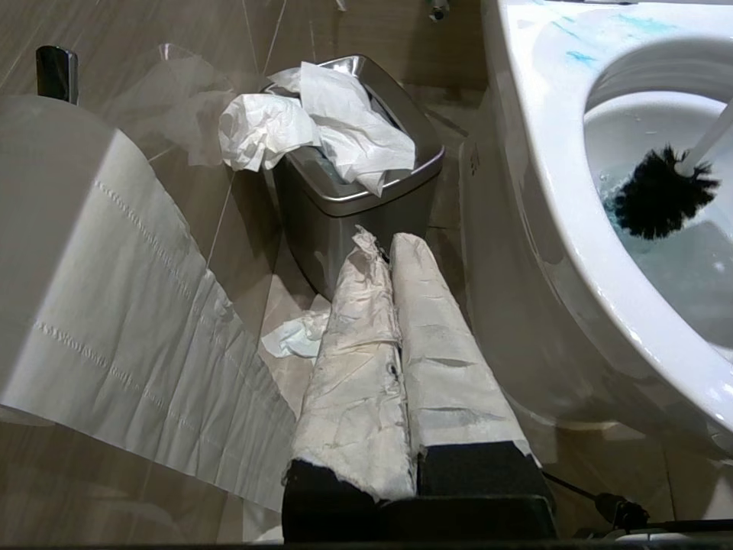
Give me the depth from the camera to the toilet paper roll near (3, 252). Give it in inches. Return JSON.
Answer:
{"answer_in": 5.7}
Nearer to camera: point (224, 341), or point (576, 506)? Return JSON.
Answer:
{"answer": "point (224, 341)"}
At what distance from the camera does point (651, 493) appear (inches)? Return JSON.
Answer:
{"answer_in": 27.3}
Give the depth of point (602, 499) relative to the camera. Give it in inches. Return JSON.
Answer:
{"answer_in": 23.9}
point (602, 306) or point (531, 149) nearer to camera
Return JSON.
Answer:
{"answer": "point (602, 306)"}
